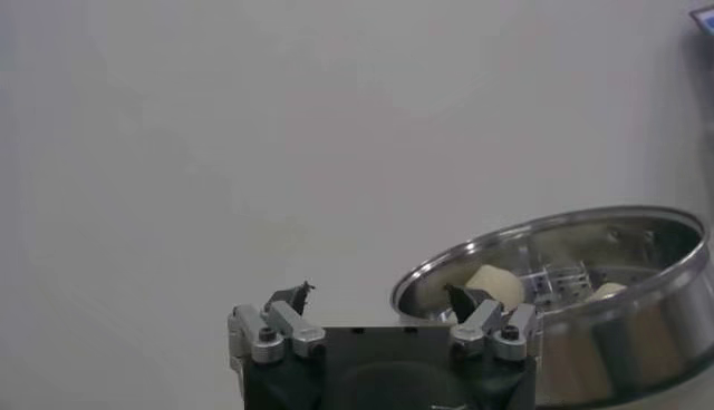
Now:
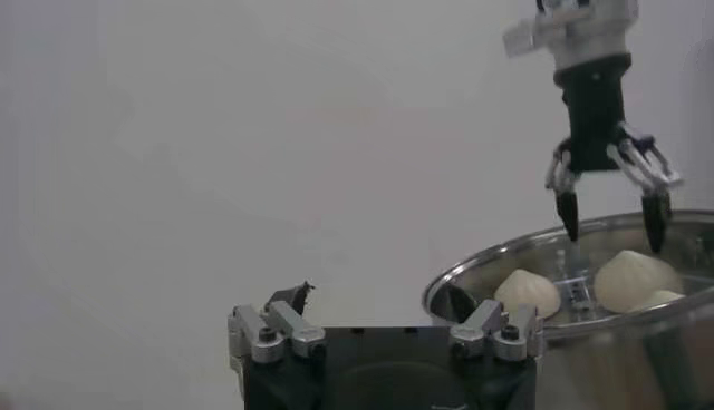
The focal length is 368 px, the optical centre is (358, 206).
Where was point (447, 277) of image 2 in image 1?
[416, 275]
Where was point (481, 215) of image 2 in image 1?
[452, 213]
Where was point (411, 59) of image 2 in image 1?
[381, 60]
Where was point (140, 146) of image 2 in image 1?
[105, 148]
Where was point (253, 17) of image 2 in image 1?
[222, 16]
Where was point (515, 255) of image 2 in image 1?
[483, 251]
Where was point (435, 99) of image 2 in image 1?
[405, 100]
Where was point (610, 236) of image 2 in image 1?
[570, 232]
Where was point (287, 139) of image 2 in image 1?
[258, 140]
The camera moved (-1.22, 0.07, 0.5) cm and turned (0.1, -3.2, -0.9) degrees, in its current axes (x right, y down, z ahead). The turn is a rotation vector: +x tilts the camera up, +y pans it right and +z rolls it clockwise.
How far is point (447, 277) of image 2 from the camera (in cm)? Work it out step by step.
Match in image 1: (416, 275)
Lens distortion: small
Without the rotation = (416, 275) rotated by (-0.1, 3.2, 0.9) degrees = (436, 277)
Parallax in x = 436 − 447 = -11 px
Pixels from centre = 436 − 358 = 78 px
Depth = (focal length × move right − pixels from centre × move ahead) ÷ parallax = (368 × (-1.22) − 78 × 0.5) ÷ (-11) = (-448.96 − 39) ÷ (-11) = -487.96 ÷ (-11) = 44.4 cm
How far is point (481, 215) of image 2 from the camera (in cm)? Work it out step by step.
Match in image 1: (452, 213)
Lens distortion: small
Without the rotation = (452, 213) rotated by (-0.1, 3.2, 0.9) degrees = (474, 215)
Parallax in x = 474 − 481 = -7 px, too small to triangulate
Estimated depth ≈ 67.0 cm
